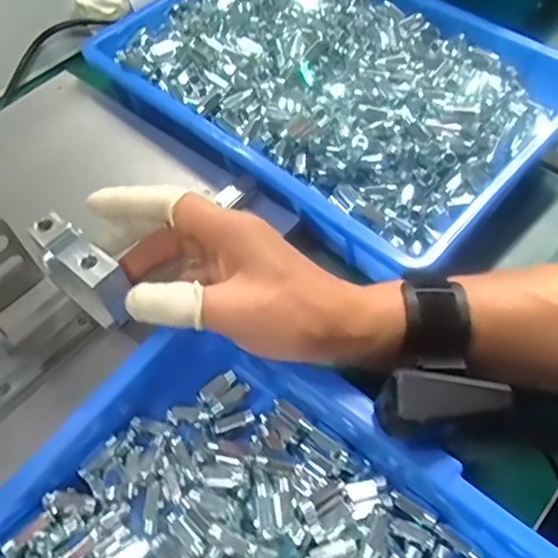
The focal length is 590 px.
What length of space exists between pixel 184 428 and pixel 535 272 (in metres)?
0.230

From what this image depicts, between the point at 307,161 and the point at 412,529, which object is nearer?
the point at 412,529

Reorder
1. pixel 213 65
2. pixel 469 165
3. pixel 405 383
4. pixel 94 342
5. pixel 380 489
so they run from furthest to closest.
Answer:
pixel 213 65
pixel 469 165
pixel 94 342
pixel 380 489
pixel 405 383

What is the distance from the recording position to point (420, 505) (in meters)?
0.334

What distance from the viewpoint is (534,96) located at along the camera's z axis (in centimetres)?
47.2

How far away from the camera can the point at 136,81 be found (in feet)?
1.564

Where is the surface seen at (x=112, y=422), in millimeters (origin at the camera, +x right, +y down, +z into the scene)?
(-102, 88, 374)

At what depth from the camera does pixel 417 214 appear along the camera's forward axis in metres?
0.420

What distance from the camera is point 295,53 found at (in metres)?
0.467

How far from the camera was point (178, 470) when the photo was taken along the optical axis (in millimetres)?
358

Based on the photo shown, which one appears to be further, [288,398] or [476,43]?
[476,43]

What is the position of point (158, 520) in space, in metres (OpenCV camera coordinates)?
(-0.067, 0.136, 0.345)

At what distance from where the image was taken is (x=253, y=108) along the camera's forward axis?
451 mm

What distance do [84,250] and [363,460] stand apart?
202 mm

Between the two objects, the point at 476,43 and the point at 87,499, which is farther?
the point at 476,43

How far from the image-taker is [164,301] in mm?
306

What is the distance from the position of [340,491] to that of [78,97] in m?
0.399

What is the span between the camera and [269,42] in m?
0.467

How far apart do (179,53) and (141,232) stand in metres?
0.216

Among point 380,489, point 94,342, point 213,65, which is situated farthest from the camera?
point 213,65

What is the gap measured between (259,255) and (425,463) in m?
0.139

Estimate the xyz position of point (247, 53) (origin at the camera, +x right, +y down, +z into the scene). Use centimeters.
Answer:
(-2.5, -18.2, 46.7)

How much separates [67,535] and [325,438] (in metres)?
0.151
